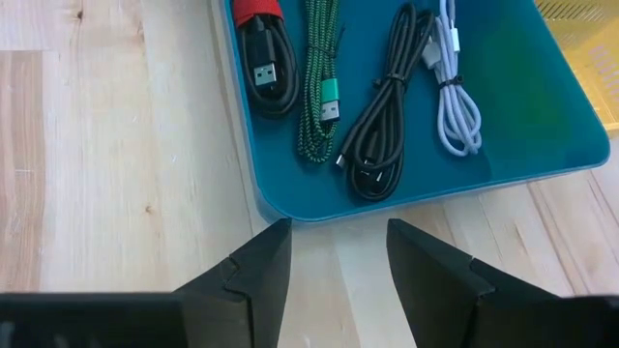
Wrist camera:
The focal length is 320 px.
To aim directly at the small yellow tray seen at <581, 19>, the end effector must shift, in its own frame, up.
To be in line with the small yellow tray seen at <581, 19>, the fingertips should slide 8.6in right.
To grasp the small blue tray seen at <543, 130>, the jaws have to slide right.
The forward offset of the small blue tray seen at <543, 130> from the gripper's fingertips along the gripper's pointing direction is 3.9in.
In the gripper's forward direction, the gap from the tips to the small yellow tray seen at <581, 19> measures 7.9in.
